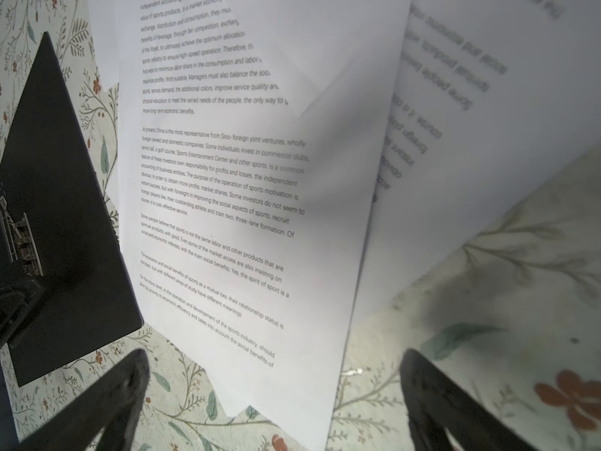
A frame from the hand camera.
the depth at point x=40, y=52?
(A) 56.8 cm (B) 37.5 cm (C) 24.8 cm (D) 86.1 cm
C
the depth at the metal clip near x=19, y=241?
(A) 15.2 cm (B) 50.4 cm (C) 22.7 cm (D) 33.8 cm
D
the depth at point x=506, y=355?
(A) 2.2 cm (B) 3.7 cm (C) 10.3 cm (D) 6.2 cm
C
the depth at point x=476, y=328?
(A) 10.6 cm (B) 5.1 cm
A
